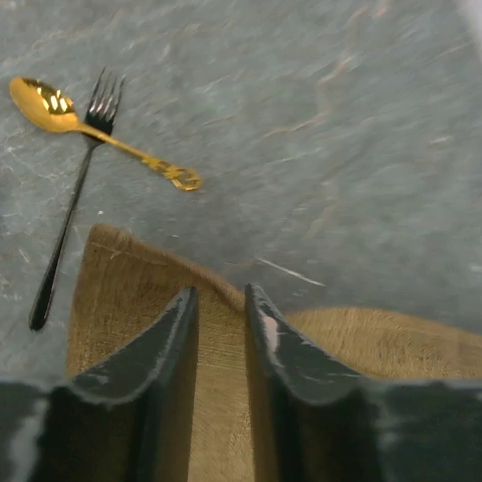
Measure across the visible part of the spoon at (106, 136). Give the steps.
Real size: about 16.3 cm
Edge pixels: (10, 89), (201, 184)
Size in pixels = sqrt((201 - 10)^2 + (184 - 89)^2) = 213 px
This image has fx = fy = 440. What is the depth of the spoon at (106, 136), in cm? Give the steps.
Depth = focal length * real size / size in pixels = 440 * 16.3 / 213 = 33.7 cm
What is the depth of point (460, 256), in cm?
46.6
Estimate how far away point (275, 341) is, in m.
0.095
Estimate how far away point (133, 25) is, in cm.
38.9
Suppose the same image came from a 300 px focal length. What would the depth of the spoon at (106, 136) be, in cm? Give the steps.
Depth = focal length * real size / size in pixels = 300 * 16.3 / 213 = 23.0 cm
